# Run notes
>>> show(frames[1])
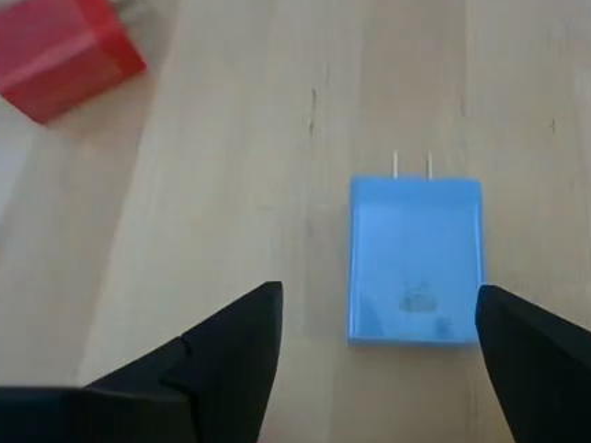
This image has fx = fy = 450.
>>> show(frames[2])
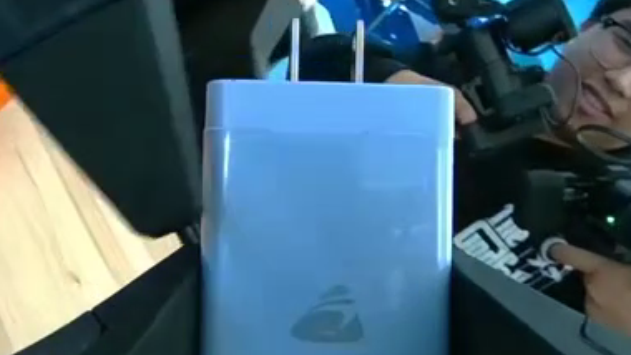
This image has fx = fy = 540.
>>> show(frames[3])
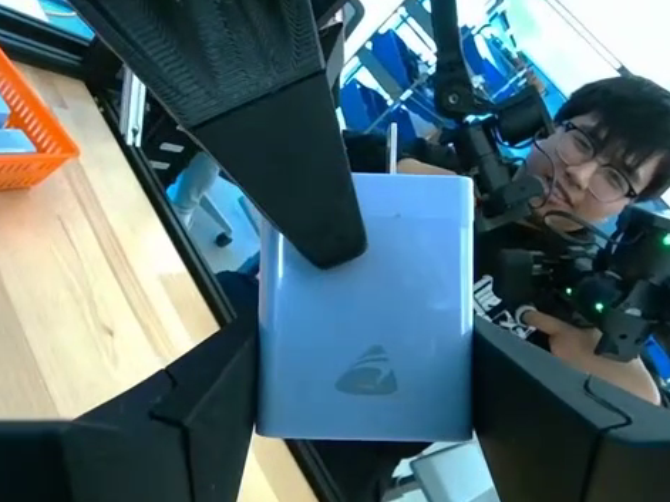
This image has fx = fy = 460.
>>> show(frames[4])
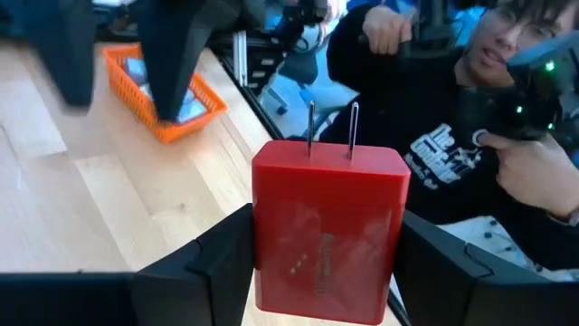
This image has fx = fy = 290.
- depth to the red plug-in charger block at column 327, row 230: 9.0 cm
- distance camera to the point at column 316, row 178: 8.4 cm
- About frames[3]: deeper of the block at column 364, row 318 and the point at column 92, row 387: the point at column 92, row 387
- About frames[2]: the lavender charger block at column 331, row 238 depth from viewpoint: 9.5 cm
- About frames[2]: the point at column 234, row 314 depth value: 9.2 cm
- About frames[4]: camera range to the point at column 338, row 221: 8.8 cm
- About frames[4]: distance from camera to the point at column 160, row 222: 37.2 cm
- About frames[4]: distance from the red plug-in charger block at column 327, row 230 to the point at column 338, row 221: 0.5 cm
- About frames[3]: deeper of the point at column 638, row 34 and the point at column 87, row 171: the point at column 638, row 34
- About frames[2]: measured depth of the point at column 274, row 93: 9.6 cm
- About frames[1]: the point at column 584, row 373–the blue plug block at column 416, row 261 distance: 8.1 cm
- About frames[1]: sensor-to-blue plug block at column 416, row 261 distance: 14.3 cm
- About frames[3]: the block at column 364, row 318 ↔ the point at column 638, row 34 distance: 441.0 cm
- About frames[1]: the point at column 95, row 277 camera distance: 18.3 cm
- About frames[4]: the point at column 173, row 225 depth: 37.8 cm
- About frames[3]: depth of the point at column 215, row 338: 8.9 cm
